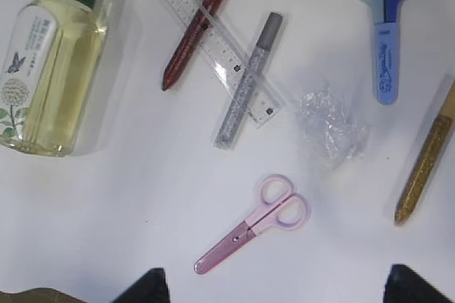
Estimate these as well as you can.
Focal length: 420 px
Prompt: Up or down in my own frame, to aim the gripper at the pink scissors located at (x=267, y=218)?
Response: down

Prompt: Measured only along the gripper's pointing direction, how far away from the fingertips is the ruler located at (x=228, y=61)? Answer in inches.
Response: approx. 12.2 in

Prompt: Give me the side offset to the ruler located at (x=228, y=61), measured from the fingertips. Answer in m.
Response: left by 0.036 m

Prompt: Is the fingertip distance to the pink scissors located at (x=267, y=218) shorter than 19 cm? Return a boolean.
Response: false

